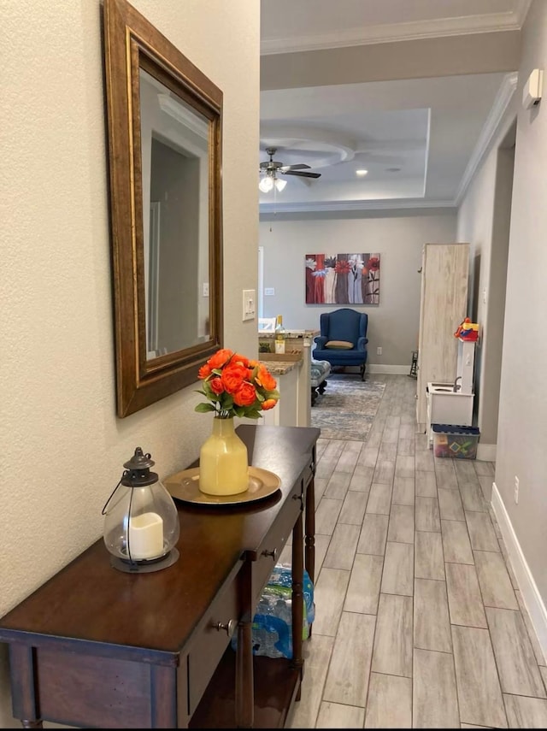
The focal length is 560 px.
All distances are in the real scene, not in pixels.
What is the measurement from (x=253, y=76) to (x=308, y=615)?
205 centimetres

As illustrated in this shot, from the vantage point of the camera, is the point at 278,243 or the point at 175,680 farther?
the point at 278,243

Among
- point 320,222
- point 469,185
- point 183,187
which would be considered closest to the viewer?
point 183,187

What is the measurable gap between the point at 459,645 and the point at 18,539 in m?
1.80

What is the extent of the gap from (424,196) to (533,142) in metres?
5.19

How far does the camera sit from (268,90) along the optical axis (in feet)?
11.8

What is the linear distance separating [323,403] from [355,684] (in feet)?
15.8

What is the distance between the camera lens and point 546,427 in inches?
87.0

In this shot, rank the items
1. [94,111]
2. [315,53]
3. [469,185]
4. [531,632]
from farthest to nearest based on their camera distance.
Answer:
[469,185] > [315,53] > [531,632] > [94,111]

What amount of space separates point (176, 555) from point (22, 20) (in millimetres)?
952

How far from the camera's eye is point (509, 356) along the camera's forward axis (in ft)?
10.3

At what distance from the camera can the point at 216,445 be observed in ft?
4.50

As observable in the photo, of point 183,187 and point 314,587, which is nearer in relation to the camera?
point 183,187

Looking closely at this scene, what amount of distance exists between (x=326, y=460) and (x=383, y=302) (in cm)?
500

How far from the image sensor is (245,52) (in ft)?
6.59

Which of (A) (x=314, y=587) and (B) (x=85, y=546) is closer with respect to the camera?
(B) (x=85, y=546)

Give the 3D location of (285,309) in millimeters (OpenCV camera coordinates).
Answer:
(208, -947, 9359)

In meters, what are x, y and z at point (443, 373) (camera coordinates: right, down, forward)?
(1.63, 0.07, 5.35)

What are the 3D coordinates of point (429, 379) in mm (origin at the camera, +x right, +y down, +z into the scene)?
(1509, 132, 5395)

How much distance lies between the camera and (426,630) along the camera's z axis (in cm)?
219

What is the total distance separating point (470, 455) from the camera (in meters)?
4.43

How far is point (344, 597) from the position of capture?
242cm

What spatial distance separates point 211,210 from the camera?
1.72 m
